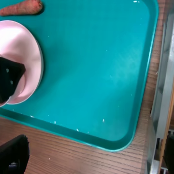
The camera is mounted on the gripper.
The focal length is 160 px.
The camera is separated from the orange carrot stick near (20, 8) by 0.321 meters.
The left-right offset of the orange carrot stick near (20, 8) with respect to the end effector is 0.158 meters left.
